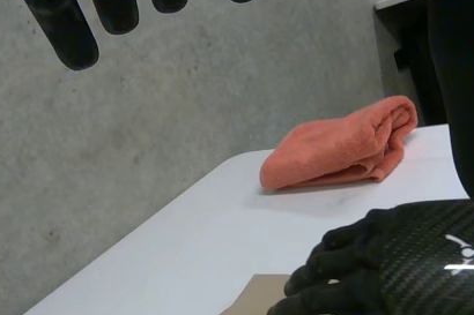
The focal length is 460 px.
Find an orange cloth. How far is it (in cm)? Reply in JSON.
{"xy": [342, 151], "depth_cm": 61.3}
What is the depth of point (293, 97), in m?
1.241
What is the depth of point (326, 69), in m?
1.393
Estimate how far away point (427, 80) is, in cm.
190.8
